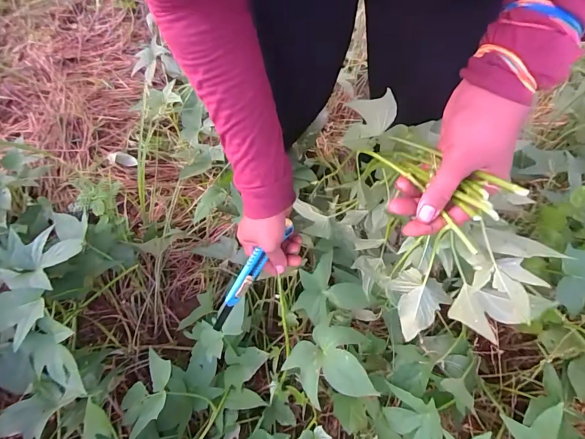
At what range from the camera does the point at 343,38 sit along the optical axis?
0.484 metres

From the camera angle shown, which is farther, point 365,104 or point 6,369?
point 6,369

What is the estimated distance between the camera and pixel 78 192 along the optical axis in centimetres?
81.7

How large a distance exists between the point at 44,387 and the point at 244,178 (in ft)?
1.461

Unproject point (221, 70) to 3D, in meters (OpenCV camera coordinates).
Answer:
(-0.075, -0.157, 0.370)

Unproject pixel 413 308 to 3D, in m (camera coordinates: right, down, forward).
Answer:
(0.127, 0.093, 0.368)

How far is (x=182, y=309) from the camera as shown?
795mm

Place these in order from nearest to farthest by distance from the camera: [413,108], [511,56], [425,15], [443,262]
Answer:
[511,56] < [443,262] < [425,15] < [413,108]

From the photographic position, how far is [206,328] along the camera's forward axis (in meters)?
0.606

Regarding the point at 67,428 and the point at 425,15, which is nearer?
the point at 425,15

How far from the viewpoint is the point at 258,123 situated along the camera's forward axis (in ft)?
1.349

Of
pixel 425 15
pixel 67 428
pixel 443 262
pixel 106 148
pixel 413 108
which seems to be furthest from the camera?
pixel 106 148

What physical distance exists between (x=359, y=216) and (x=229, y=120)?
10.57 inches

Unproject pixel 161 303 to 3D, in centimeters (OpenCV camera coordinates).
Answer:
(-27.1, 17.4, 72.9)

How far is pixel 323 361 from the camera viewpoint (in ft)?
1.709

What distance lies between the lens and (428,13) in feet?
1.416

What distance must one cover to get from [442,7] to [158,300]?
686mm

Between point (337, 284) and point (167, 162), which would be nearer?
point (337, 284)

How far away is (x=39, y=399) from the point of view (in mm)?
520

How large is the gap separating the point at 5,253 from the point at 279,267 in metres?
0.440

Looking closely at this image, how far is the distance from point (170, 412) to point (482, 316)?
50.3 cm

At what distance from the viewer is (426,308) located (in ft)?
1.204

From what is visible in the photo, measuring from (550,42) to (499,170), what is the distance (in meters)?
0.101
